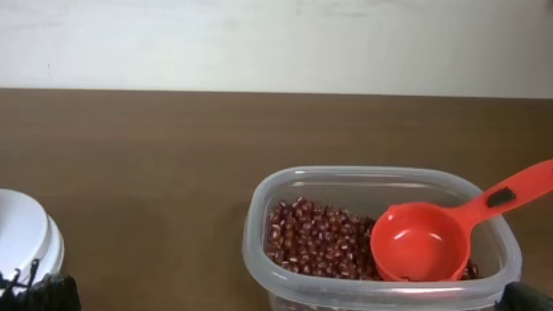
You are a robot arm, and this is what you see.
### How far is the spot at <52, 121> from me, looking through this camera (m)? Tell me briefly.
Seen from the camera, the spot at <52, 121> lies at a depth of 0.539 meters.

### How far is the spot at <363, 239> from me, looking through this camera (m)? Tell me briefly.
Seen from the camera, the spot at <363, 239> lies at a depth of 0.300 meters.

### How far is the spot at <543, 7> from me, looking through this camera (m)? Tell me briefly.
Seen from the camera, the spot at <543, 7> lies at a depth of 0.561 meters.

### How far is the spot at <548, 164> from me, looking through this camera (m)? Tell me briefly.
Seen from the camera, the spot at <548, 164> lies at a depth of 0.285 meters.

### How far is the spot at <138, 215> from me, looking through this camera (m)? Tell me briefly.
Seen from the camera, the spot at <138, 215> lies at a depth of 0.385 meters.

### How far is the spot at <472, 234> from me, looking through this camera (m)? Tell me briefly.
Seen from the camera, the spot at <472, 234> lies at a depth of 0.279 meters.

